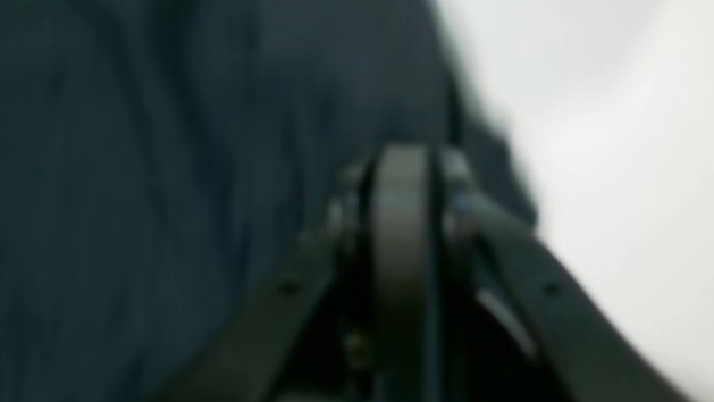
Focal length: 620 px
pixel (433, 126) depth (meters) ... 0.169
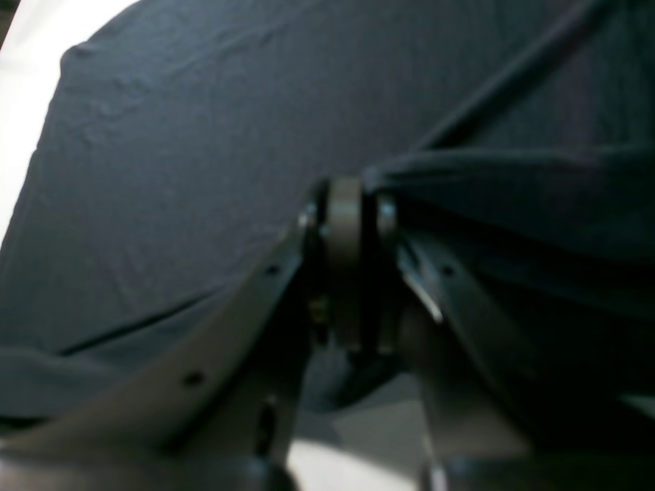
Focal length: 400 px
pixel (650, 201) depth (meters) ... 0.119
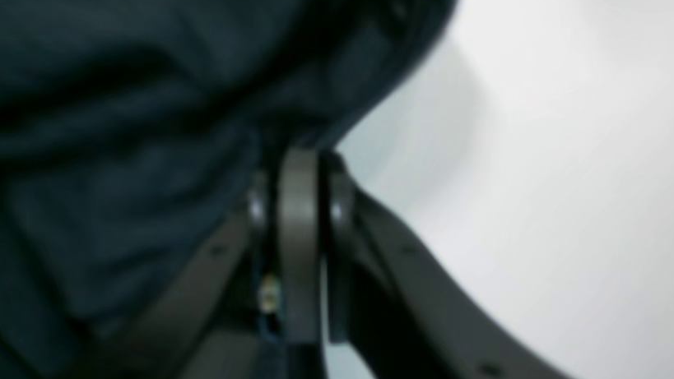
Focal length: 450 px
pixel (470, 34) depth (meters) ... 0.154
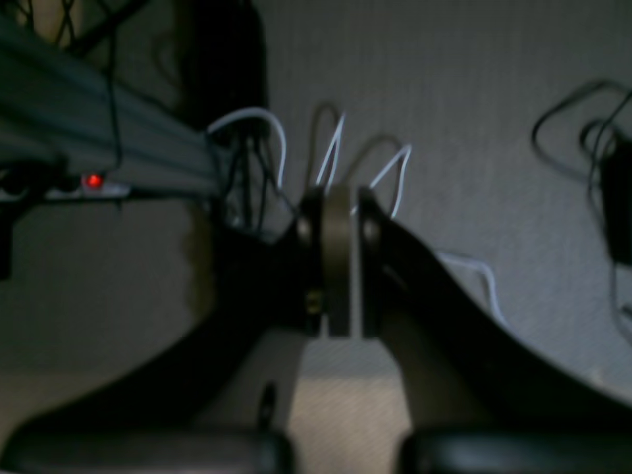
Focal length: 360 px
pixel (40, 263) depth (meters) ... 0.593
